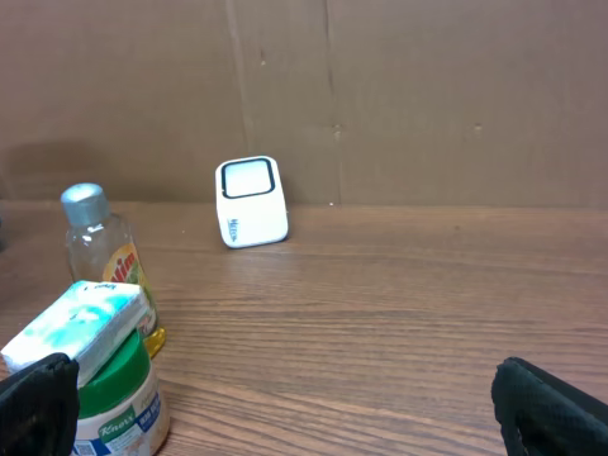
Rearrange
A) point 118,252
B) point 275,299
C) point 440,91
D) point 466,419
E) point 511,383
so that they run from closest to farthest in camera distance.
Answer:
point 511,383
point 466,419
point 118,252
point 275,299
point 440,91

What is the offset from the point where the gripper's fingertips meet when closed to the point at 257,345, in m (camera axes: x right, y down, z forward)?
(-0.041, 0.073, 0.282)

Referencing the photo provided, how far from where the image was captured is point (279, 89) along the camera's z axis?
60.2 cm

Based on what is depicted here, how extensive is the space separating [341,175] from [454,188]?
164mm

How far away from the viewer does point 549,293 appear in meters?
0.398

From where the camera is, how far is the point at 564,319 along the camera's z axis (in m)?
0.362

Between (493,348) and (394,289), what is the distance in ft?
0.378

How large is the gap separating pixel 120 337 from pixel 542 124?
52.9 cm

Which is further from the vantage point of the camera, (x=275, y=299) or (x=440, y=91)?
(x=440, y=91)

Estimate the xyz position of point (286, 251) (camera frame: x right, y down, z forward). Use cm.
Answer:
(-2.2, 3.0, 53.2)

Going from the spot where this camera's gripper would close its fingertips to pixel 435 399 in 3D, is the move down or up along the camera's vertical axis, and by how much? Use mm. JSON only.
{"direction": "down", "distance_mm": 92}

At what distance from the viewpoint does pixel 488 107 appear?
0.527 metres

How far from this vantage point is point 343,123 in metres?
0.595

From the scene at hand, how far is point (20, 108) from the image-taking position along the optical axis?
0.782m

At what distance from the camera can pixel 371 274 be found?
1.513 ft

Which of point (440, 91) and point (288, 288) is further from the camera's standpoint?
point (440, 91)

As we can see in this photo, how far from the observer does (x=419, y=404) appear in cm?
30.1

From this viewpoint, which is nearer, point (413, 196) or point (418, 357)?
point (418, 357)

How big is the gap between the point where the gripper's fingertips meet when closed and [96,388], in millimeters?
198

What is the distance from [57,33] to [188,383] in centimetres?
65.3

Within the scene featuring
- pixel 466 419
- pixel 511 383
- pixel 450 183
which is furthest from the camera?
pixel 450 183

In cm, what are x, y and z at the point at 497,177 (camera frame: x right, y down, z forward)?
(26.3, -6.8, 56.1)

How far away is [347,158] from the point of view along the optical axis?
61.7cm

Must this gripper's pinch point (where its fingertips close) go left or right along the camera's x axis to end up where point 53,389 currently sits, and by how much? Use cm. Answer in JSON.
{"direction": "left", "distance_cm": 5.0}

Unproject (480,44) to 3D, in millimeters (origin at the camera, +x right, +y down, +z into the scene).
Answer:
(215, -222, 498)

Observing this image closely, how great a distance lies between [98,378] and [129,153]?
58.3cm

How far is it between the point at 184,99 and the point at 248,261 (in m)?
0.312
